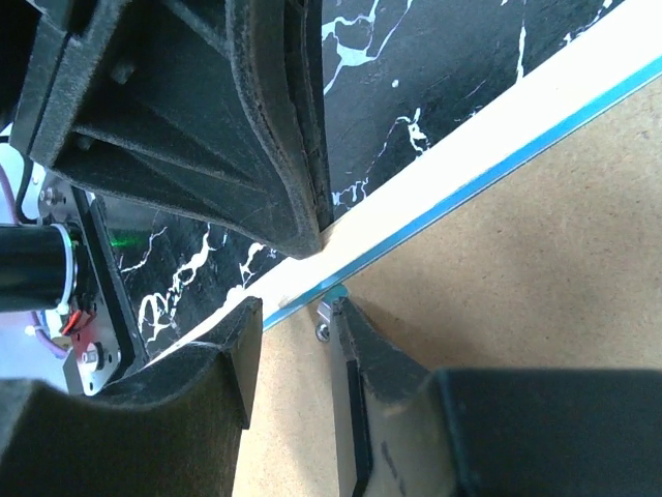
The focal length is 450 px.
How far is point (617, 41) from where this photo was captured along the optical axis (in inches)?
4.01

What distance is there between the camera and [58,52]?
7.3 centimetres

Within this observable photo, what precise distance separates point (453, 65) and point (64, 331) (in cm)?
32.0

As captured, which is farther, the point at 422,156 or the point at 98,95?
the point at 422,156

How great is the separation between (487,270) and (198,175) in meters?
0.082

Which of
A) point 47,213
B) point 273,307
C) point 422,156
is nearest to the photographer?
point 422,156

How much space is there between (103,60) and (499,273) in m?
0.104

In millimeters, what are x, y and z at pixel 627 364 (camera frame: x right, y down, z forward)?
(67, 26, 102)

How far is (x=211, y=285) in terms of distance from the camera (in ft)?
0.722

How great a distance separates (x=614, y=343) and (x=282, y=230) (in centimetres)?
8.8

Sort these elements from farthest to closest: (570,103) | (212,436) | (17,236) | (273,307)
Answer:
(17,236), (273,307), (570,103), (212,436)

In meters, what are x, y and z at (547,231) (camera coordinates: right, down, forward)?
(0.054, -0.004, 0.113)

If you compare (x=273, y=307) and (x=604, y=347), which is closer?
(x=604, y=347)

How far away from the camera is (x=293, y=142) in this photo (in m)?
0.100

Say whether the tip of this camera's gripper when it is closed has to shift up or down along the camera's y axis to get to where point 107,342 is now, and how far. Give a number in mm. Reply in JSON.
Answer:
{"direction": "down", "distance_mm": 43}

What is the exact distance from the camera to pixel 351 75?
0.163 m

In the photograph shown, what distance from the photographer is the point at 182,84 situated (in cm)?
9.3

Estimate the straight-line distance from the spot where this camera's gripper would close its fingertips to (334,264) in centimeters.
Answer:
2.0

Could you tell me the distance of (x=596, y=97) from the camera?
4.14 inches

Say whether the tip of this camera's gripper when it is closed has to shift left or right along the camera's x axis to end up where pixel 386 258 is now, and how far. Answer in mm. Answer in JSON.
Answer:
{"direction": "right", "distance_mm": 30}

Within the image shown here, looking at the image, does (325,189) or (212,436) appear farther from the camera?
(325,189)

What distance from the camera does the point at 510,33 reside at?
4.97 inches

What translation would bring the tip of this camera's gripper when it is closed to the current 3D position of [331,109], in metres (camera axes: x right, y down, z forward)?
(0.013, -0.071, 0.021)

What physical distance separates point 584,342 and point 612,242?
2.4 centimetres

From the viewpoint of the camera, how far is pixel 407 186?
0.134 metres

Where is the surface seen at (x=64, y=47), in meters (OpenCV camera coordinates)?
(-0.044, -0.033, 0.073)

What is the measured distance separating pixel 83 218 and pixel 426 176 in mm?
279
